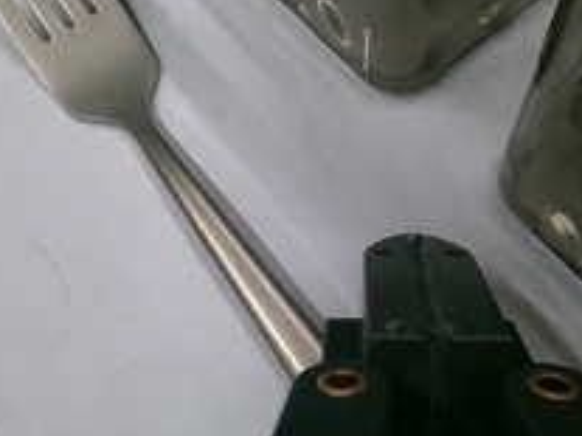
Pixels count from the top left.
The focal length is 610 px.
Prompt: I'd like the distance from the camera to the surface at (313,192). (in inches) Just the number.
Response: 5

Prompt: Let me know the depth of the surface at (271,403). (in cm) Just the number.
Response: 11

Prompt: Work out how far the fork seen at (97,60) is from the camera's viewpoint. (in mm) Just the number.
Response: 139

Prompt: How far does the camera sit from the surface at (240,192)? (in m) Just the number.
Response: 0.12

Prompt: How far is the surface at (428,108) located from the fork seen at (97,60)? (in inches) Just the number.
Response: 3

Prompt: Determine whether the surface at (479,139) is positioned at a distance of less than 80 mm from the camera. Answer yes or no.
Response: no

